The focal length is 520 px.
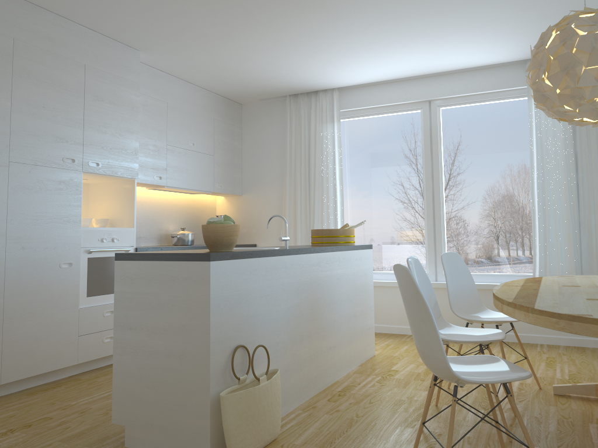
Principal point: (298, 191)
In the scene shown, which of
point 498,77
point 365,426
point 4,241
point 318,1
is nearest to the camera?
point 365,426

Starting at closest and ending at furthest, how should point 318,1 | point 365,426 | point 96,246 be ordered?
point 365,426, point 318,1, point 96,246

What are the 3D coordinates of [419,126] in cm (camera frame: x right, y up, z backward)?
(130, 70, -558)

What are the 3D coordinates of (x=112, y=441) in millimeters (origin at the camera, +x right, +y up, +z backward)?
(-942, -1267, -2611)

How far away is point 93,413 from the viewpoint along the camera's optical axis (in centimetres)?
305

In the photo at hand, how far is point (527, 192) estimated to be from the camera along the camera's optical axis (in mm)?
5058

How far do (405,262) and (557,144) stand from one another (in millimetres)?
1886

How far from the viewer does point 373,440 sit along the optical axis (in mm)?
2582

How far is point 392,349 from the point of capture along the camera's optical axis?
4658 millimetres

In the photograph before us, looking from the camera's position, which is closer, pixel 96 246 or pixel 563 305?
pixel 563 305

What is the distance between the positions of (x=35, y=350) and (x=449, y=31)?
3970 mm

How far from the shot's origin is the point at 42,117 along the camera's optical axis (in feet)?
12.1

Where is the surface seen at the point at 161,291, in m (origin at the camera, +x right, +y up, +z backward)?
(-0.67, -0.49, -2.52)

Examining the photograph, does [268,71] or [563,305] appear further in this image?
[268,71]

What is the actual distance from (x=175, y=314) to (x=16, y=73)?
221 centimetres

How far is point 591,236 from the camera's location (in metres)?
4.63

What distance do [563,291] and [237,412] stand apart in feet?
5.62

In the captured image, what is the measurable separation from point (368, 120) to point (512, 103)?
151 cm

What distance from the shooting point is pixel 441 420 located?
2846 mm

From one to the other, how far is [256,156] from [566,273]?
3.58 meters

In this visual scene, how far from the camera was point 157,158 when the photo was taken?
5054mm

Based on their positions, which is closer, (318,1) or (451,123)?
(318,1)

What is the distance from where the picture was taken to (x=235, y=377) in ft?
8.32
